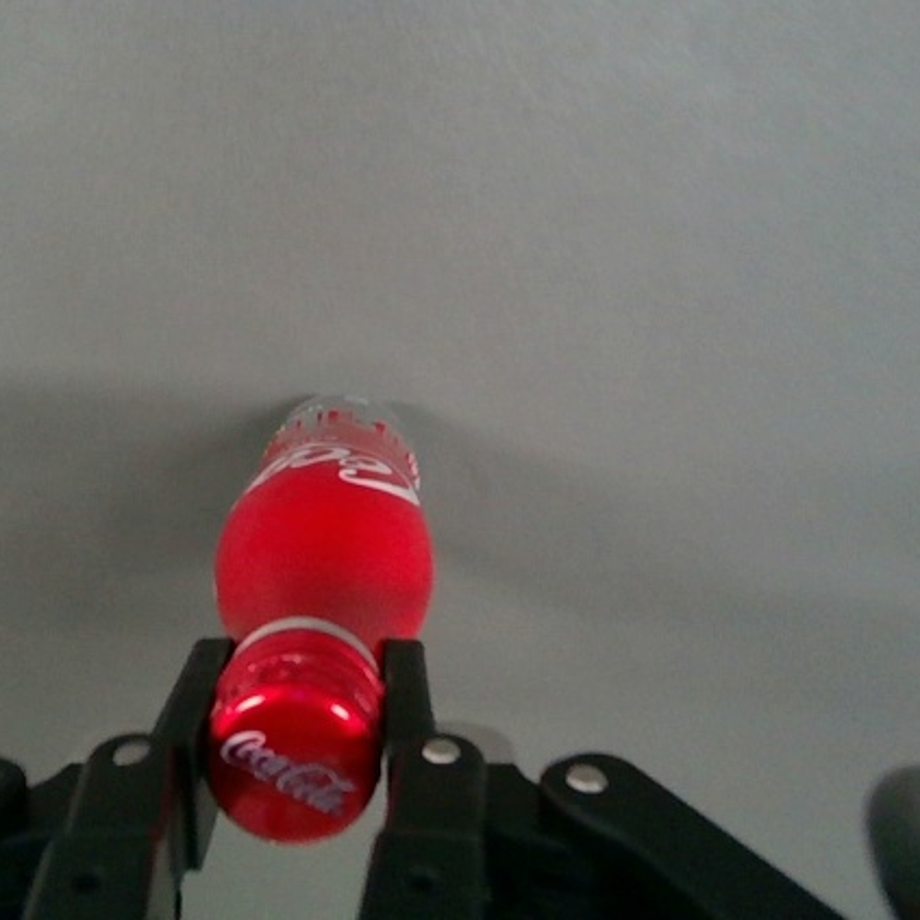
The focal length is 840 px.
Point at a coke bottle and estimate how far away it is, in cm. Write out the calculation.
Position in the image: (322, 570)
Endpoints: (220, 615), (420, 622)
Apparent size = √((420 − 220)² + (622 − 615)²) = 200 px
Actual size ≈ 3.8 cm
Depth = focal length × actual size / apparent size = 840 × 3.8 / 200 = 16.0 cm
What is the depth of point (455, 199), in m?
0.310
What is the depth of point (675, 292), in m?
0.317
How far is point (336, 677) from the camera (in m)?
0.115
